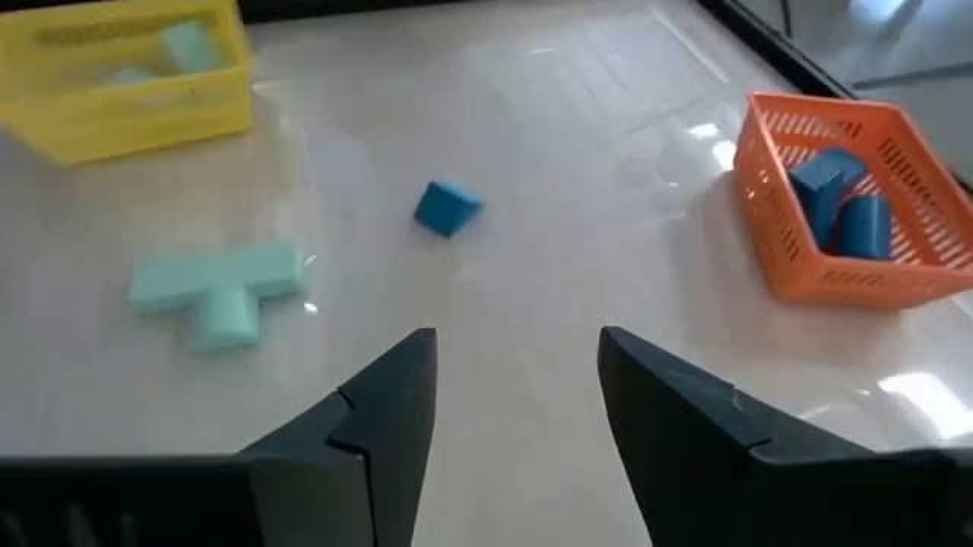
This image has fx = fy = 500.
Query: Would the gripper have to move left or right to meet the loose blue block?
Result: left
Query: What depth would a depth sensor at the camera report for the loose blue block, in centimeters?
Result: 31.8 cm
